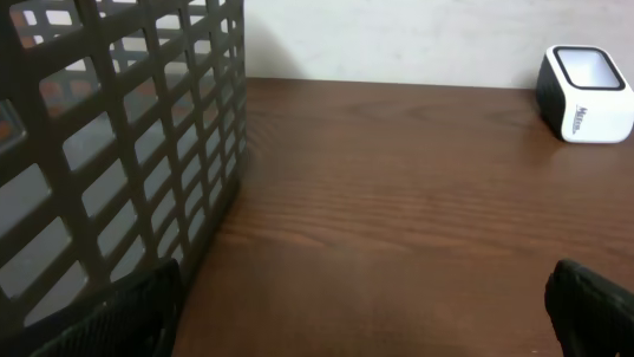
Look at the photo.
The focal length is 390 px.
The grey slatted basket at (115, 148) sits 131 millimeters from the gripper's fingertips.
